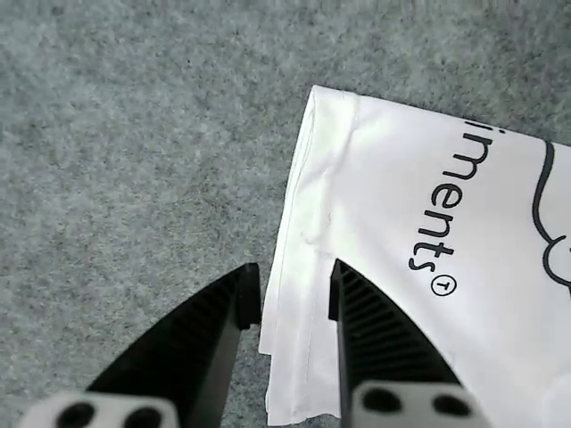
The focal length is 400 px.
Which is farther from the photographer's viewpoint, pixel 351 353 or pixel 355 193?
pixel 355 193

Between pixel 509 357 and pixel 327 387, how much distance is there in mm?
89

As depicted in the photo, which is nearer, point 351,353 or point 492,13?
point 351,353

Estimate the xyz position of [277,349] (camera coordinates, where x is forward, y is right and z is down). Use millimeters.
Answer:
(202, 1, 70)

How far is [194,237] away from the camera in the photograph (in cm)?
18.8

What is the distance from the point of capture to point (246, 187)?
7.13 inches

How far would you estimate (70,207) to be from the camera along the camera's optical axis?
185 mm

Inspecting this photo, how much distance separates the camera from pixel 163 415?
7.1 cm

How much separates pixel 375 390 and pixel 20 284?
186 mm

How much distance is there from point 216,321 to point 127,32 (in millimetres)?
124

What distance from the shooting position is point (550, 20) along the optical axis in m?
0.16

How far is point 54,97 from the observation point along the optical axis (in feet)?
0.56

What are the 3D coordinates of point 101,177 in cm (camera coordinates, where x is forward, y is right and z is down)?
(18.1, -7.7, -1.4)

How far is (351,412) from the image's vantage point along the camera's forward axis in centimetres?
7.2

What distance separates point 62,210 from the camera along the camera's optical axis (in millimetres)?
186

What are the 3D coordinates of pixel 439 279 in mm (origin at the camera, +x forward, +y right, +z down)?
(188, 76, 32)

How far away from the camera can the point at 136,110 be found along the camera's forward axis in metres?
0.17

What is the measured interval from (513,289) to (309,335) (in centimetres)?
9.7

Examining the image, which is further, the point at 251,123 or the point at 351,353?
the point at 251,123

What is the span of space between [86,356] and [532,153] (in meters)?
0.23

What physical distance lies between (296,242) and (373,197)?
1.57 inches
